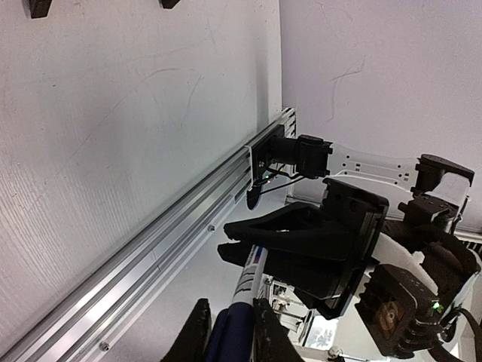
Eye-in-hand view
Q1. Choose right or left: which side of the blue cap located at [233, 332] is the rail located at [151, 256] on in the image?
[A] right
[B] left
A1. B

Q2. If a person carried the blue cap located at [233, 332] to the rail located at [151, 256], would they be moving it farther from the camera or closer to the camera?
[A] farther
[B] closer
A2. A

